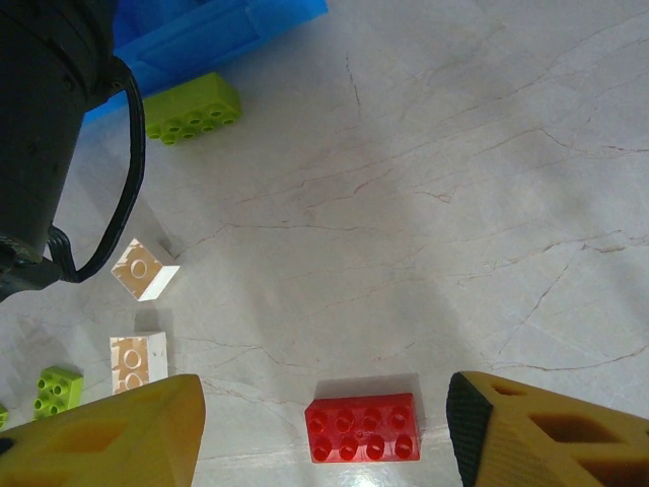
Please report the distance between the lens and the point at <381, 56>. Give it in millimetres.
250 millimetres
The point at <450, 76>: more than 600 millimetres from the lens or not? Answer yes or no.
no
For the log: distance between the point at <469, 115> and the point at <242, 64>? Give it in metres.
0.156 metres
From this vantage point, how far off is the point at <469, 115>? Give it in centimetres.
23.6 centimetres
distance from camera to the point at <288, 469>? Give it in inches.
10.2 inches
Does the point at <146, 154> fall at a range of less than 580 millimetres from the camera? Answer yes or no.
yes
